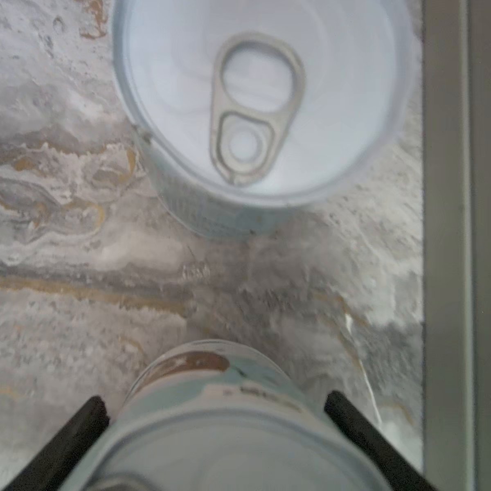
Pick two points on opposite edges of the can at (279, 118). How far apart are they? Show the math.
Real size ~ 6.6 cm
Edges: (129, 118), (402, 118)
Apparent size = 402 - 129 = 273 px
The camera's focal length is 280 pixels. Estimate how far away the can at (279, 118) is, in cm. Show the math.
Depth = focal length * real size / apparent size = 280 * 6.6 / 273 = 6.8 cm
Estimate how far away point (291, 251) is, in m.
0.12
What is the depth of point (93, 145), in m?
0.12
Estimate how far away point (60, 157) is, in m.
0.12
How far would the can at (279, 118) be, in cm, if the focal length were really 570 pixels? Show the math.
Depth = focal length * real size / apparent size = 570 * 6.6 / 273 = 13.8 cm
